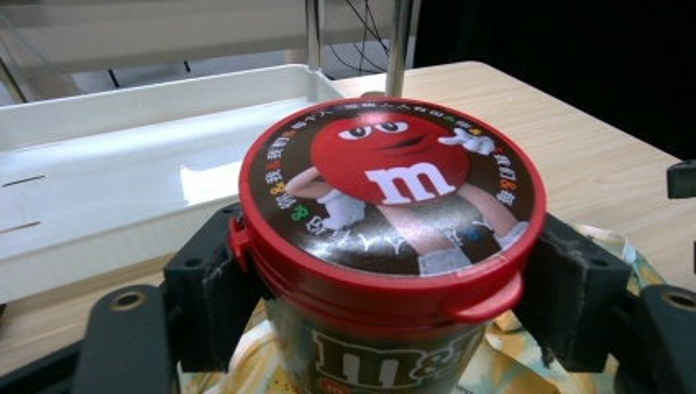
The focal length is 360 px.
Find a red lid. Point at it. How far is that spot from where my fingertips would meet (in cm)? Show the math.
Where the fingertips would meet: pixel (378, 220), depth ≈ 11.4 cm
Red lid: pixel (393, 197), depth ≈ 7.0 cm
Ahead = object depth − fingertip depth = 7.0 − 11.4 = -4.4 cm
Right of the fingertips ≈ -0.1 cm
Down from the fingertips ≈ -0.7 cm
Distance = √(ahead² + right² + down²) = √((-4.4)² + (-0.1)² + (-0.7)²) = 4.5 cm
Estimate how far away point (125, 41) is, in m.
1.464
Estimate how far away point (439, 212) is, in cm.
6.7
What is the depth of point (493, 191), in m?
0.072
